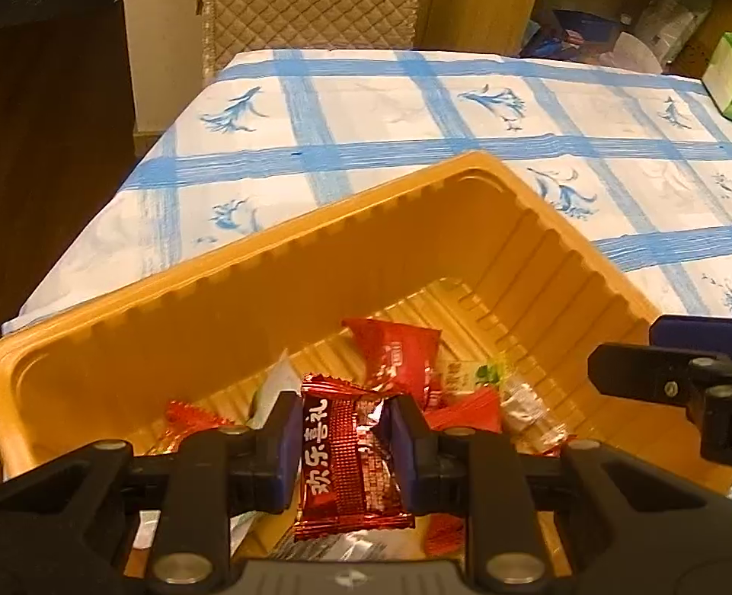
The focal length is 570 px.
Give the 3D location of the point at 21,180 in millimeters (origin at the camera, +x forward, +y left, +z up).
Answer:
(1313, 932, 306)

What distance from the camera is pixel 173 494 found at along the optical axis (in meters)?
0.078

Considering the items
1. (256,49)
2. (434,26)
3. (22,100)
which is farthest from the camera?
(22,100)

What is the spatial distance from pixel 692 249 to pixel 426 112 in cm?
23.7

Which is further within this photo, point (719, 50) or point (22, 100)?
point (22, 100)

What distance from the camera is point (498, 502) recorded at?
78mm

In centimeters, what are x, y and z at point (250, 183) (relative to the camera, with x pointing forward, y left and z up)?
(35.5, 7.4, 7.3)

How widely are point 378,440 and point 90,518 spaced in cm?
8.5

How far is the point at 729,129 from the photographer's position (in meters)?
0.536

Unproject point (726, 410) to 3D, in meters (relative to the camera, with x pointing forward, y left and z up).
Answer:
(0.125, -0.094, -0.030)

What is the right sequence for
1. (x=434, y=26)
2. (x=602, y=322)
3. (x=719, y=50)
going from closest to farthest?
1. (x=602, y=322)
2. (x=719, y=50)
3. (x=434, y=26)

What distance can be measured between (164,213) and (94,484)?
275mm

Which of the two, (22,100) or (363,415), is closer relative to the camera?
(363,415)

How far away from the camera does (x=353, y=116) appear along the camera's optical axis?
416 millimetres

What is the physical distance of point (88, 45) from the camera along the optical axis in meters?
1.765

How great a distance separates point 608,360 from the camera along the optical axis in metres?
0.192

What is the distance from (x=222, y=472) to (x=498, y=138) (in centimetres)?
39.6

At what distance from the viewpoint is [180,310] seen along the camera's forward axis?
0.741 feet

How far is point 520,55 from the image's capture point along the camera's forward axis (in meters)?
1.026

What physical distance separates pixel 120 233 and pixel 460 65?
1.125 ft

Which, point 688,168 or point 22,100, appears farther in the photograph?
point 22,100

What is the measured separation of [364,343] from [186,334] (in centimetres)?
8.5

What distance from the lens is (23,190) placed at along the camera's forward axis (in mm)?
1296
